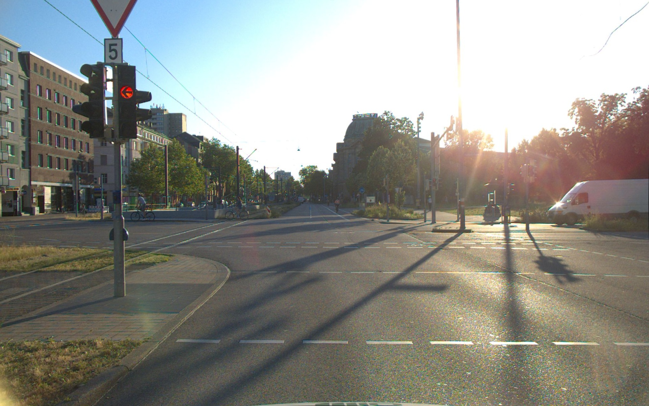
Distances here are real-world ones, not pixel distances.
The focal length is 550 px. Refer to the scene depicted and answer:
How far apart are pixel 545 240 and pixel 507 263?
847cm

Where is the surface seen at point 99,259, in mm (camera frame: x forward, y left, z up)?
(14548, 6148, -1526)

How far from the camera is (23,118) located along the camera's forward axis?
71.7 m

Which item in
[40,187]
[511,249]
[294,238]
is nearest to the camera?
[511,249]

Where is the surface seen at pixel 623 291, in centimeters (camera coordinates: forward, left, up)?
(962, -517, -153)

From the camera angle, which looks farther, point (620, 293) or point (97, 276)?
point (97, 276)

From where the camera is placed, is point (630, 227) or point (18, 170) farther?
point (18, 170)

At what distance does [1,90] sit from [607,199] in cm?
6548

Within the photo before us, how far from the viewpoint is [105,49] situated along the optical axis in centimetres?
831

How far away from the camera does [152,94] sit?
8798mm

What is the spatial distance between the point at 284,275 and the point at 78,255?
24.5 ft

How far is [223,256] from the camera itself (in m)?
15.1

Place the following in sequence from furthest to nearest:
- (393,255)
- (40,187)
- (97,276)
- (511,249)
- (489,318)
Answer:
(40,187)
(511,249)
(393,255)
(97,276)
(489,318)

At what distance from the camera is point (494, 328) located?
21.9 ft

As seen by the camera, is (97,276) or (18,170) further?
(18,170)

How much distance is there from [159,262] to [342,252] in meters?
5.43

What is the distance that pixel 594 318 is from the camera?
732 centimetres

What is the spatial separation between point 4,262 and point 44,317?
24.3 ft

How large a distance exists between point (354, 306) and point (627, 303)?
4.25m

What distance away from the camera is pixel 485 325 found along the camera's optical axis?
261 inches

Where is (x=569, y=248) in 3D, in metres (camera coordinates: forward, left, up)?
(18.42, -8.09, -1.55)

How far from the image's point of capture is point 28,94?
72945 millimetres

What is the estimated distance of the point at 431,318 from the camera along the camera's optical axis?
23.5ft
